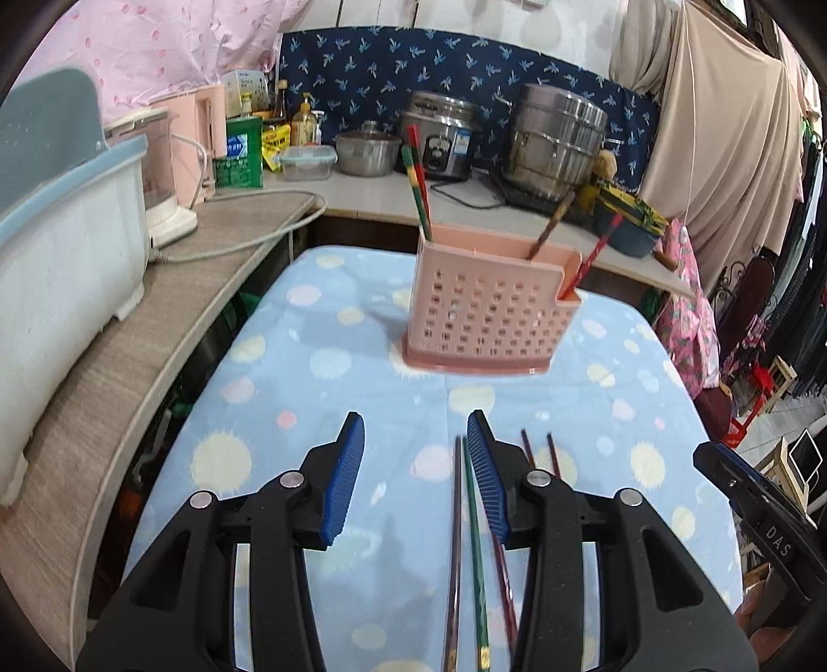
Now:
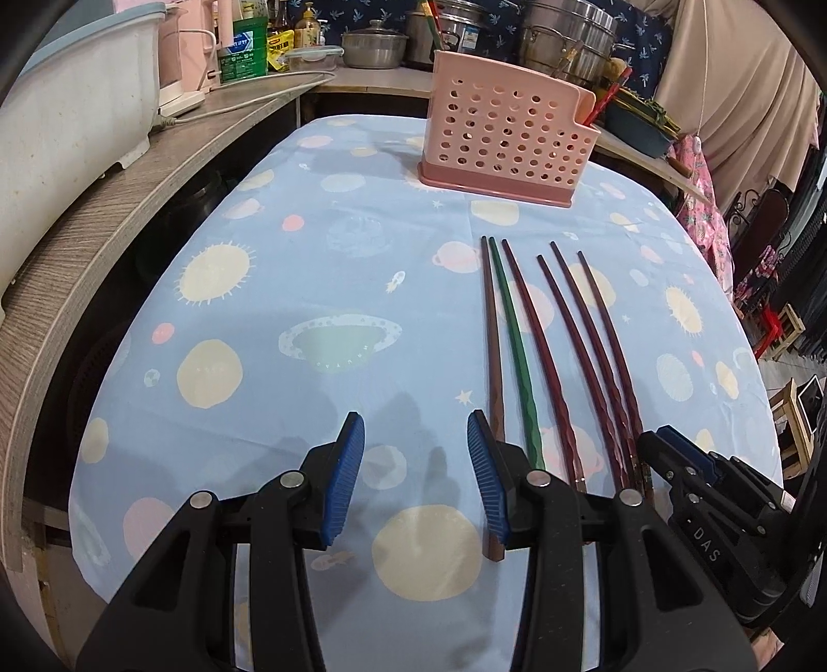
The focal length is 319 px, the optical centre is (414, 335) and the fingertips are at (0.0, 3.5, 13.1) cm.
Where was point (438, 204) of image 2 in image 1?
[418, 400]
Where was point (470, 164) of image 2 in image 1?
[451, 349]
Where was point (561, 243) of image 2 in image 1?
[531, 428]
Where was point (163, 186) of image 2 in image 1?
[164, 375]
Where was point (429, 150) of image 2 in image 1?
[412, 333]
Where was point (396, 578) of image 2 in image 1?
out of view
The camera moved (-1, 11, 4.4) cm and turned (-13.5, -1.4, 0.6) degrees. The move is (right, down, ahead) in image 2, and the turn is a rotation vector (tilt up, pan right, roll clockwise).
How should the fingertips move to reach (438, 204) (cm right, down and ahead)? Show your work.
Match in image 1: (418, 400)
Lens distortion: too large to triangulate
Estimated depth ≈ 28.4 cm
Right of the camera ≈ 2.3 cm
Down from the camera ≈ -12.4 cm
From the fingertips = (right, down, depth) - fingertips = (2.3, -12.4, 28.4) - (0.0, 3.5, 13.1) = (2.3, -15.9, 15.3) cm
Would closing now pinch that exact spot? no
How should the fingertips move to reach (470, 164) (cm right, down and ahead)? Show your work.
Match in image 1: (451, 349)
Lens distortion: too large to triangulate
Estimated depth ≈ 28.7 cm
Right of the camera ≈ 5.7 cm
Down from the camera ≈ -17.4 cm
From the fingertips = (right, down, depth) - fingertips = (5.7, -17.4, 28.7) - (0.0, 3.5, 13.1) = (5.7, -20.9, 15.6) cm
Would closing now pinch that exact spot? no
